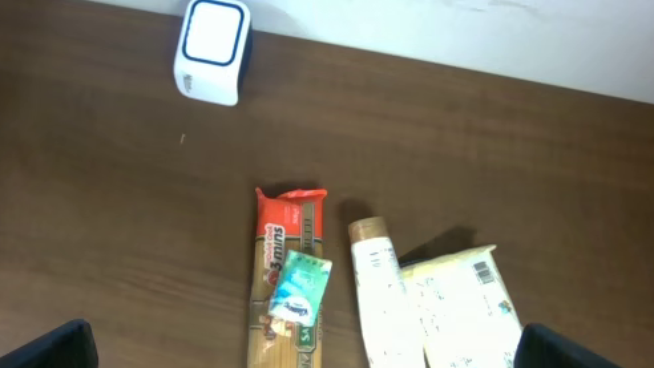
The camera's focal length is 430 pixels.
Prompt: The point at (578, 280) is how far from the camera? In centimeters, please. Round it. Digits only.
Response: 57

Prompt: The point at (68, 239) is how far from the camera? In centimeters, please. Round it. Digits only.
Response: 54

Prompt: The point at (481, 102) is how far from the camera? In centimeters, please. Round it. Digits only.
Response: 66

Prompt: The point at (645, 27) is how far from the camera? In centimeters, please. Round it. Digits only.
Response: 56

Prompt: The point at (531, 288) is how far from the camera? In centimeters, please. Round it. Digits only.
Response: 56

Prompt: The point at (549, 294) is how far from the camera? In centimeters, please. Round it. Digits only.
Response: 56

